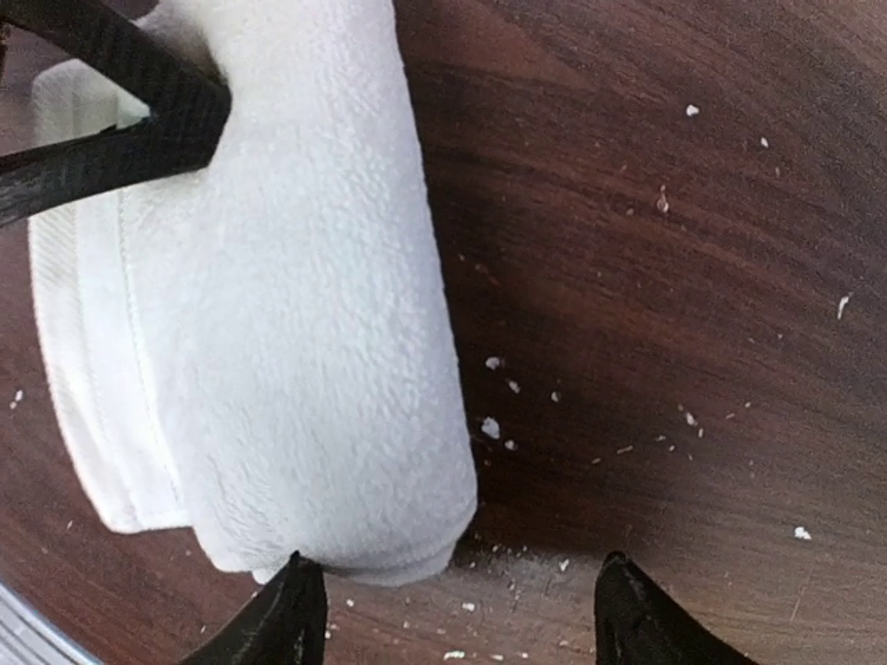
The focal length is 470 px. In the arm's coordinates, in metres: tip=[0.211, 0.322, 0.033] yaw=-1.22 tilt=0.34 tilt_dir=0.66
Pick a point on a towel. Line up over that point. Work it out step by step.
Towel: pixel (244, 319)
Where the gripper would land: (466, 535)
Gap right in the image ≈ -0.034 m
Gap up in the image ≈ 0.058 m
Image right, in the arm's axes = (cos(yaw), sin(yaw)) = (cos(-1.22), sin(-1.22)) = (0.344, -0.939)
Image up, in the arm's axes = (-sin(yaw), cos(yaw)) = (0.939, 0.344)
Move = gap right × image right + gap up × image up = -0.034 × (0.344, -0.939) + 0.058 × (0.939, 0.344) = (0.043, 0.052) m
New position = tip + move = (0.211, 0.322) + (0.043, 0.052) = (0.254, 0.374) m
Length of the move = √(0.043² + 0.052²) = 0.067 m
Lined up before the move (within 0.02 m)? 0.067 ≥ 0.02, so no
